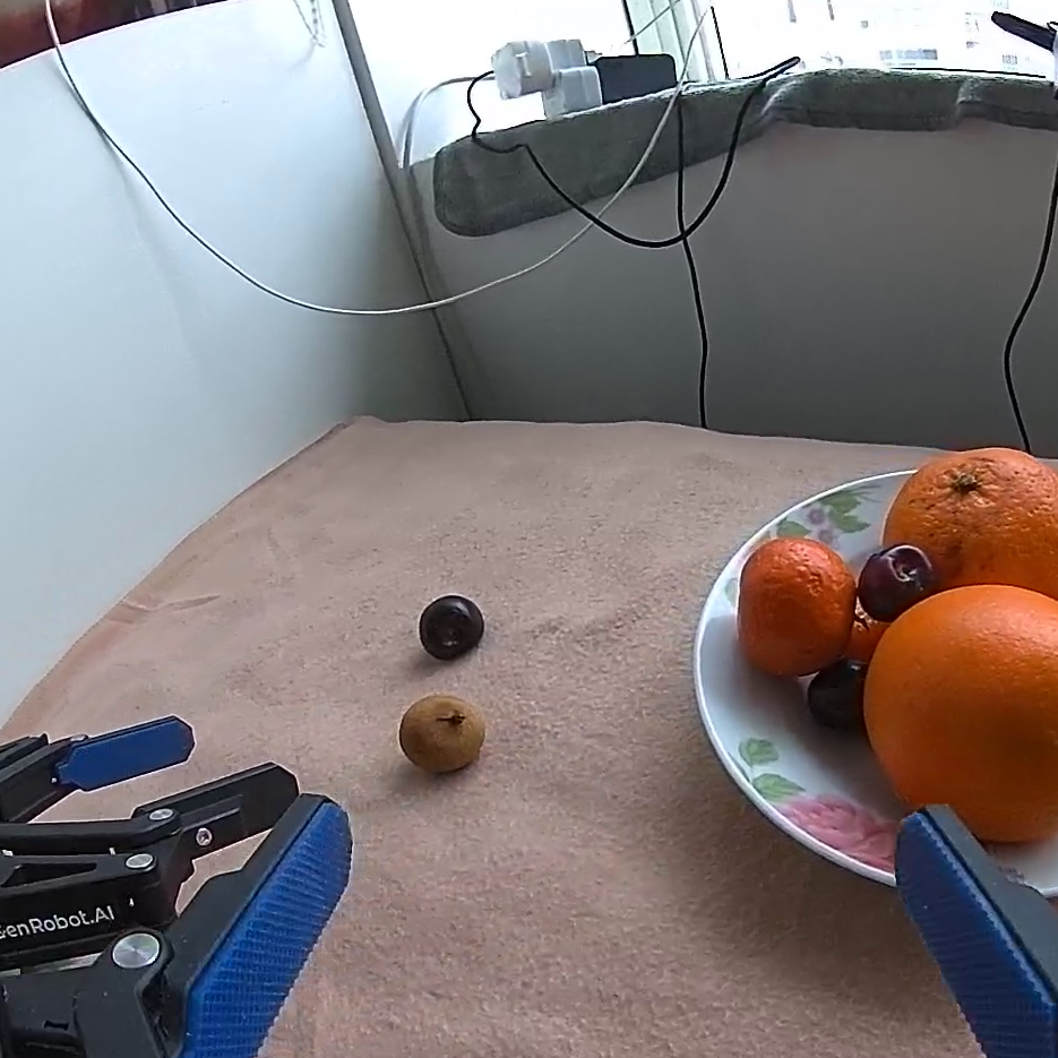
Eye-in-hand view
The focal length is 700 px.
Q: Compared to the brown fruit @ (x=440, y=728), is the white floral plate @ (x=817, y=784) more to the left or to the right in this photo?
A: right
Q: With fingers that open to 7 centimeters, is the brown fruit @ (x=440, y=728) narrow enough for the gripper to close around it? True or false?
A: true
